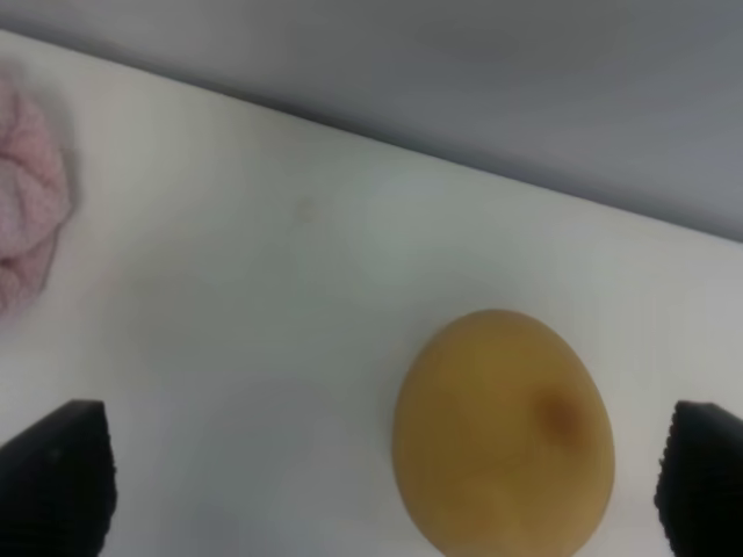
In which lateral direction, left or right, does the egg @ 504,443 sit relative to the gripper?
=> right
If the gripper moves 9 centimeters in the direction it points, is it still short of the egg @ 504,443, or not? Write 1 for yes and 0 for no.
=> 0
